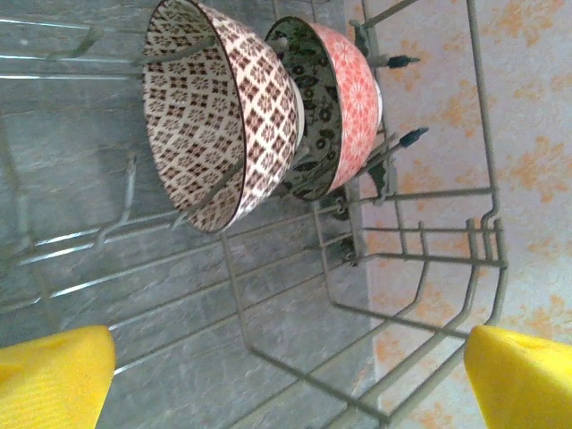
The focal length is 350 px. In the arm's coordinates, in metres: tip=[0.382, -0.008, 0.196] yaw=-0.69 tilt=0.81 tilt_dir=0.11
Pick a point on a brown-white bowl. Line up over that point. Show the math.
Brown-white bowl: pixel (223, 125)
Where the gripper would land: (133, 281)
Offset right in the image ≈ 0.042 m
Offset up in the image ≈ 0.105 m
Image right, in the arm's axes = (cos(yaw), sin(yaw)) = (cos(-0.69), sin(-0.69)) = (0.771, -0.637)
Image up, in the arm's axes = (-sin(yaw), cos(yaw)) = (0.637, 0.771)
Move = offset right × image right + offset up × image up = 0.042 × (0.771, -0.637) + 0.105 × (0.637, 0.771) = (0.099, 0.054) m
Target = tip + move = (0.382, -0.008) + (0.099, 0.054) = (0.481, 0.046) m
Distance to move = √(0.099² + 0.054²) = 0.113 m
Lined up before the move (within 0.02 m)? 0.113 ≥ 0.02, so no
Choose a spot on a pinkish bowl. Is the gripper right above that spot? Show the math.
Pinkish bowl: pixel (348, 98)
Where the gripper would land: (133, 281)
Offset right in the image ≈ 0.072 m
Offset up in the image ≈ 0.102 m
Image right, in the arm's axes = (cos(yaw), sin(yaw)) = (cos(-0.69), sin(-0.69)) = (0.771, -0.637)
Image up, in the arm's axes = (-sin(yaw), cos(yaw)) = (0.637, 0.771)
Move = offset right × image right + offset up × image up = 0.072 × (0.771, -0.637) + 0.102 × (0.637, 0.771) = (0.120, 0.033) m
Target = tip + move = (0.382, -0.008) + (0.120, 0.033) = (0.502, 0.025) m
Distance to move = √(0.120² + 0.033²) = 0.124 m
Lined up (within 0.02 m)? 0.124 ≥ 0.02, so no
